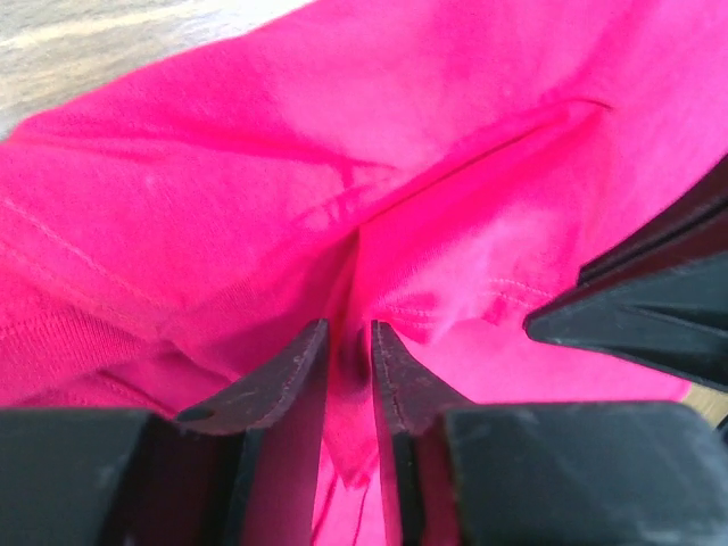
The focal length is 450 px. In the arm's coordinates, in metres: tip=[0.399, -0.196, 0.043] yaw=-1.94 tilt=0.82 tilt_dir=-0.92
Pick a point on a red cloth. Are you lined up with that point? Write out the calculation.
Red cloth: pixel (413, 164)
Where the gripper would land if lowered straight down: (349, 327)
Offset right in the image: about 0.031 m
Offset up in the image: about 0.054 m
Image right, in the arm's axes = (cos(yaw), sin(yaw)) = (cos(-1.94), sin(-1.94)) = (-0.361, -0.933)
Image up, in the arm's axes = (-sin(yaw), cos(yaw)) = (0.933, -0.361)
Move = offset right * image right + offset up * image up = 0.031 * (-0.361, -0.933) + 0.054 * (0.933, -0.361) = (0.039, -0.048) m
New position = tip + move = (0.399, -0.196) + (0.039, -0.048) = (0.438, -0.244) m
Length of the move = sqrt(0.039^2 + (-0.048)^2) = 0.062 m
Lined up (within 0.02 m)? 0.062 >= 0.02, so no
